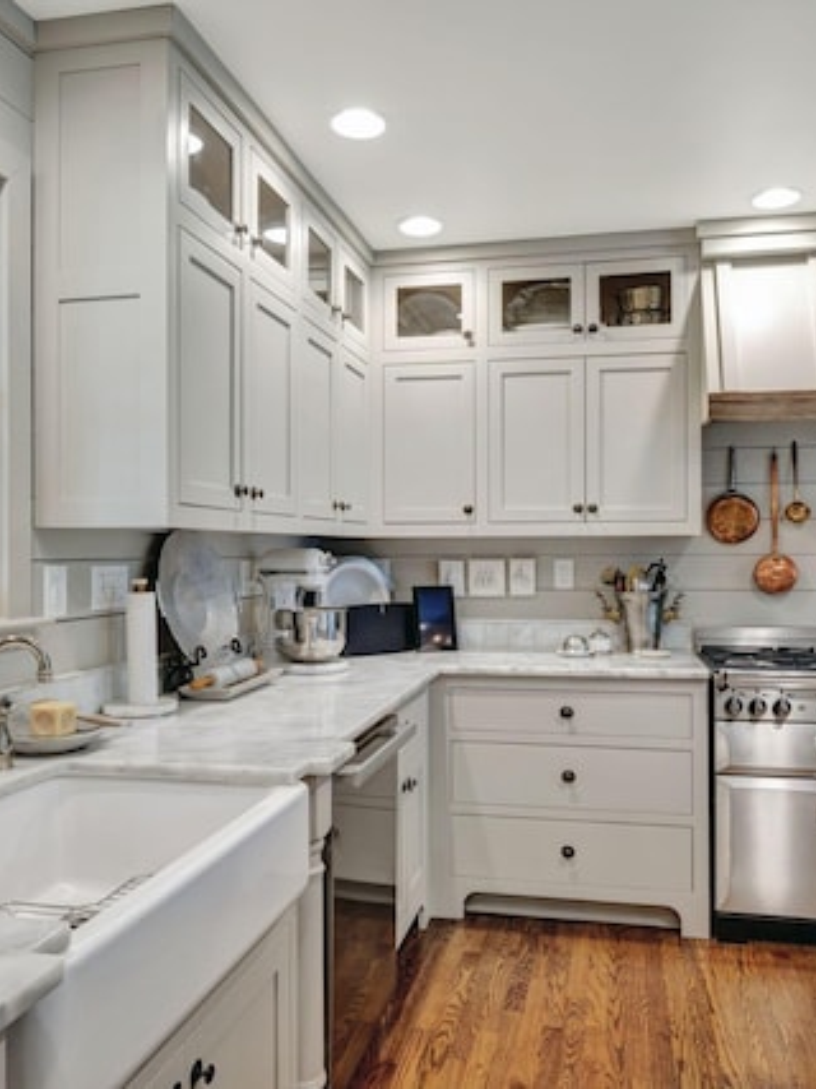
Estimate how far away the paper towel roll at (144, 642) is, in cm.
207.8
